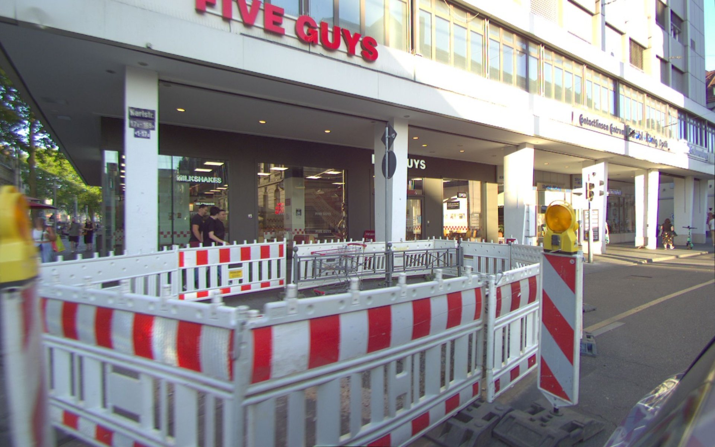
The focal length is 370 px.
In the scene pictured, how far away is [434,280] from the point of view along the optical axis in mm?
9271

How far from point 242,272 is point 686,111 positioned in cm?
2483

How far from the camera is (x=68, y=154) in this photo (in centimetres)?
1383

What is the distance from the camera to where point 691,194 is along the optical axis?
22893 millimetres

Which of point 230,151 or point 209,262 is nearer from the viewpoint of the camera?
point 209,262

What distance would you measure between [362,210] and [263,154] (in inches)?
159

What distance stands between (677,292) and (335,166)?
9.50 meters

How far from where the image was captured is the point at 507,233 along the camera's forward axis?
534 inches

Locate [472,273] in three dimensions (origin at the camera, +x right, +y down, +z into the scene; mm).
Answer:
(2991, 1293, 9197)

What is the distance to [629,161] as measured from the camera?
58.8 ft

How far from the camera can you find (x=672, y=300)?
6.88 metres

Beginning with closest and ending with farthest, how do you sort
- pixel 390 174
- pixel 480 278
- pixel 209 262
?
pixel 209 262 < pixel 480 278 < pixel 390 174

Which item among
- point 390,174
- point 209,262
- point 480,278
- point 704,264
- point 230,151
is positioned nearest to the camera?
point 209,262

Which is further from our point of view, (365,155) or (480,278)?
(365,155)

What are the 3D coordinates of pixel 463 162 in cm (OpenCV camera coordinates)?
(498, -242, 1656)

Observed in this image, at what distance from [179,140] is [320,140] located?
4348mm

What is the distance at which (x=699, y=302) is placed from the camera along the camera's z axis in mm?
6587

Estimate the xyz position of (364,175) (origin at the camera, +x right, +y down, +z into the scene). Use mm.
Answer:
(439, -1551, 13547)

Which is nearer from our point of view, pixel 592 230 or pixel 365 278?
pixel 365 278

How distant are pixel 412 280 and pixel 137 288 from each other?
20.0 feet

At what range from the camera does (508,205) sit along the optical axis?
13529mm

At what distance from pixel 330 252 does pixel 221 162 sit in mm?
4862

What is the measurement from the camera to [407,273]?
970cm
